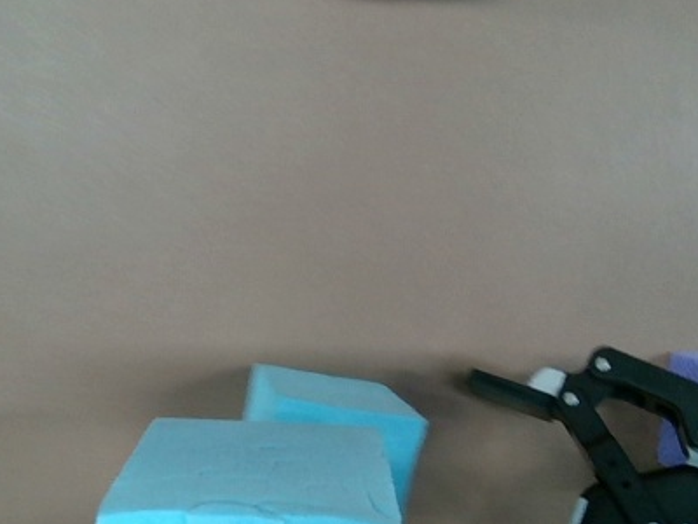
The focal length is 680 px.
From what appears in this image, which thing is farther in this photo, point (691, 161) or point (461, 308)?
point (691, 161)

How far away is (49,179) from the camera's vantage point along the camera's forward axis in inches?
11.04

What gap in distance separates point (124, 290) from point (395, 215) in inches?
5.02

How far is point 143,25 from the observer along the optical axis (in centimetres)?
28.7

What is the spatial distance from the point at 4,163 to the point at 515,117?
9.04 inches

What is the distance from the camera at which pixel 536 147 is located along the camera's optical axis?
0.336 metres

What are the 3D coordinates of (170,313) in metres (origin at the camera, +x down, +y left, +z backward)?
(0.023, 0.080, -0.296)

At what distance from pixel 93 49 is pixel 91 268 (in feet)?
0.298

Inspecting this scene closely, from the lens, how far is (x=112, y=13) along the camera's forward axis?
0.284 m

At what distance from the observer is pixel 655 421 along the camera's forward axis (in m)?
0.362

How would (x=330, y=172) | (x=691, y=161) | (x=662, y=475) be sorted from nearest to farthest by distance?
(x=662, y=475) → (x=330, y=172) → (x=691, y=161)

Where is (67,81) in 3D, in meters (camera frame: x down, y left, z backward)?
(-0.075, 0.117, -0.280)

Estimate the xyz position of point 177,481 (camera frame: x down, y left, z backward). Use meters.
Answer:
(0.049, 0.038, -0.145)

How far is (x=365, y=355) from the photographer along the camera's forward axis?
32.1 cm

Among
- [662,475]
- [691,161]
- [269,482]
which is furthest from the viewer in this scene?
[691,161]

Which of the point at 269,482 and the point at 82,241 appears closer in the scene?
the point at 269,482

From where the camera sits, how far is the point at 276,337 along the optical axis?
0.309 meters

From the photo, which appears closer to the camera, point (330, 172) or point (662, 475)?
point (662, 475)

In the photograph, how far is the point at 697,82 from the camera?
356 mm

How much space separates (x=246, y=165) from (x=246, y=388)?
0.101 metres

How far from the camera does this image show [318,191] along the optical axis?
0.310 m

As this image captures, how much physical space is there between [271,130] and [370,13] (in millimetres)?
68

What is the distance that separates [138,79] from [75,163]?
4.4 cm
